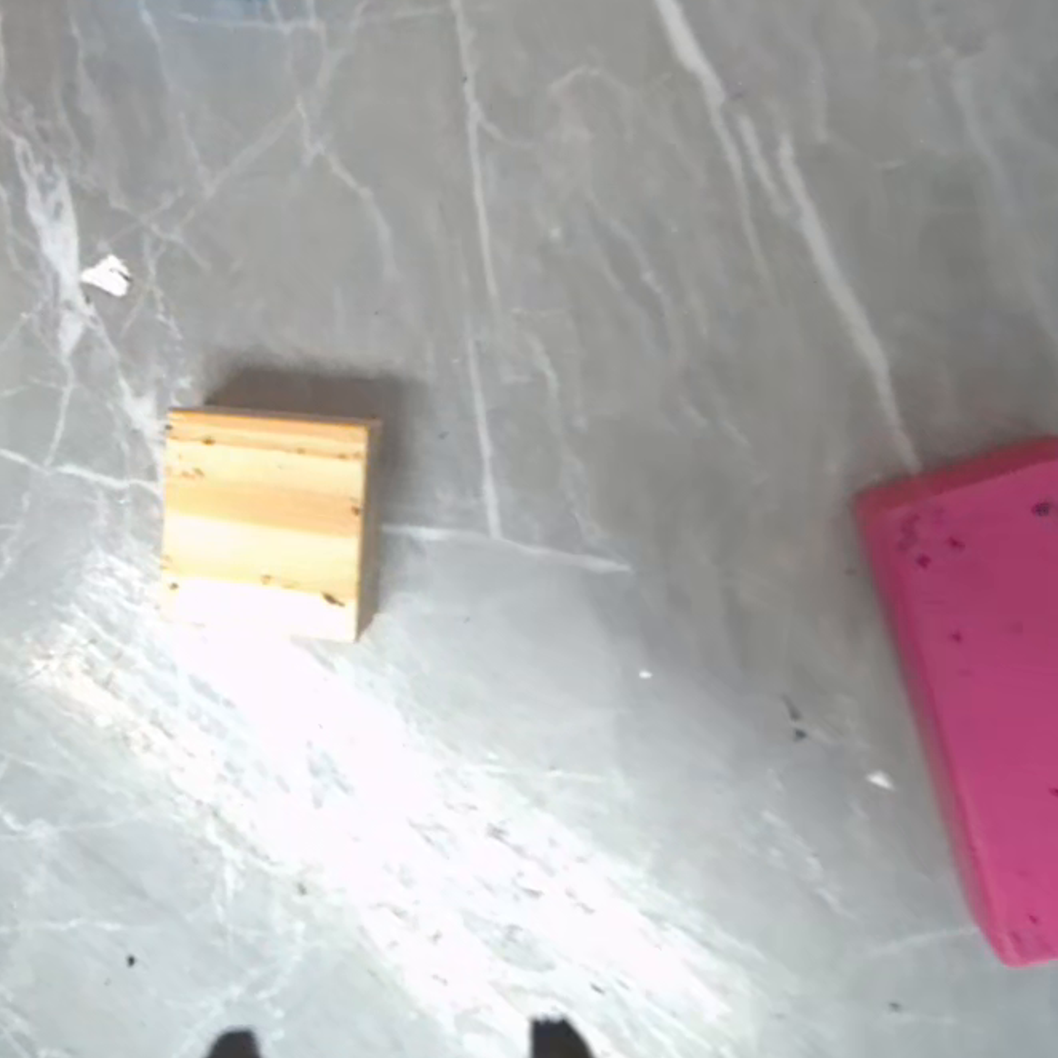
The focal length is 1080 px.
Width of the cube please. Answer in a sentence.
Measured across, the cube comes to 32 mm.
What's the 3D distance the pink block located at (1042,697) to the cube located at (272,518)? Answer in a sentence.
The distance of the pink block from the cube is about 104 mm.
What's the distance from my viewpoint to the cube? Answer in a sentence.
The estimated depth of the cube from the camera is 154 mm.
